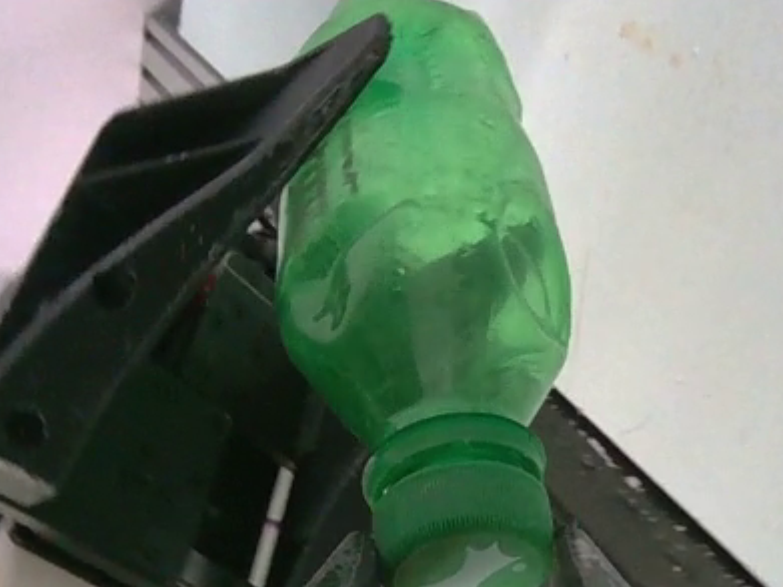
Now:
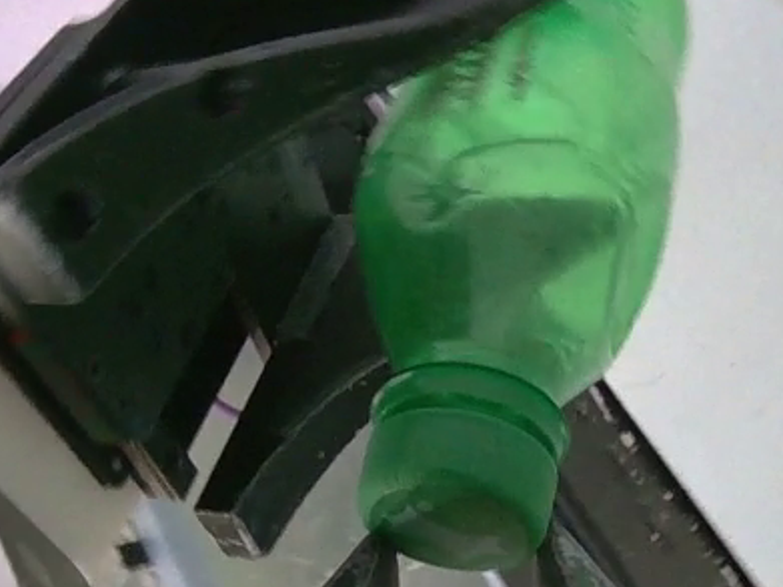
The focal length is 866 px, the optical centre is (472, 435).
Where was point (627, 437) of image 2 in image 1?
[633, 480]
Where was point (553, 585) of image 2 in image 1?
on the gripper
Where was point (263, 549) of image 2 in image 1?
out of view
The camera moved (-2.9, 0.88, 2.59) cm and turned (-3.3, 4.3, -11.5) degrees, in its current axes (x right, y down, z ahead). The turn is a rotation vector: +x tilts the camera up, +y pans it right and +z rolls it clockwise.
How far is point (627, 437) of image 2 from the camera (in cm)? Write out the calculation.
Same point in image 1: (633, 480)
Lens distortion: small
Corrected for the turn = (633, 480) rotated by (3.3, -4.3, 11.5) degrees = (560, 455)
Disparity in x = 560 - 627 = -67 px
Pixels from centre = 560 - 472 = 88 px
Depth = (focal length * move right - pixels from centre * move ahead) / disparity = (866 * (-2.9) - 88 * 2.59) / (-67) = (-2511.4 - 227.92) / (-67) = -2739.32 / (-67) = 40.9 cm
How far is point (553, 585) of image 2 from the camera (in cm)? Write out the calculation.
Same point in image 1: it moves with the camera, so can't triangulate
Depth by eye ≈ 11.1 cm
